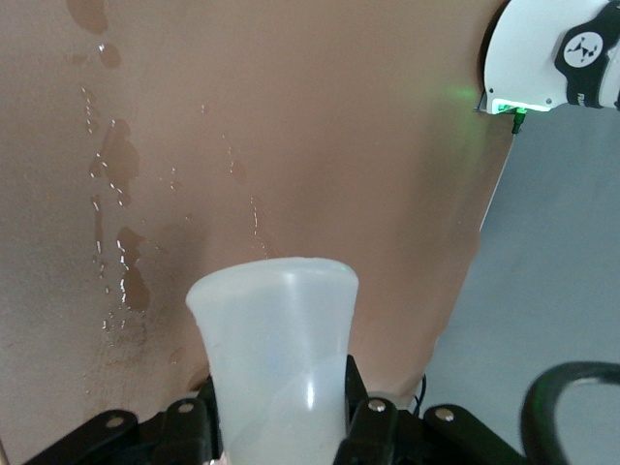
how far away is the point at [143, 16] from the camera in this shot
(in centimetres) 24.2
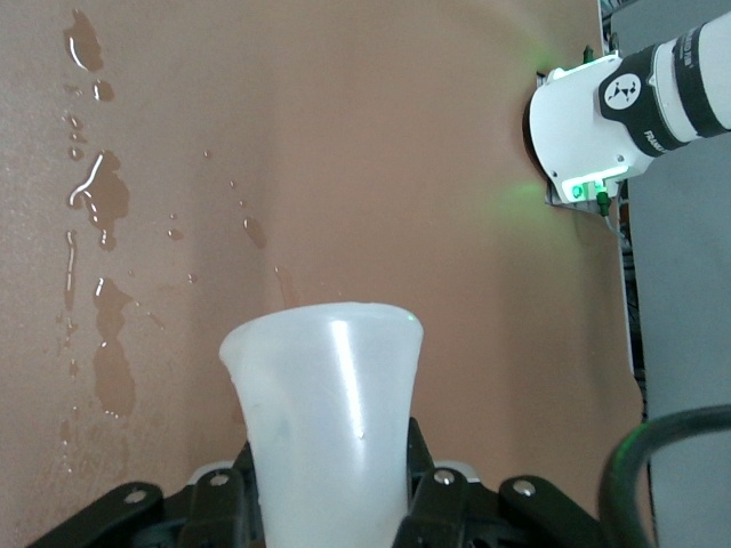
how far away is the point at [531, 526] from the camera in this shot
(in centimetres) 9.6
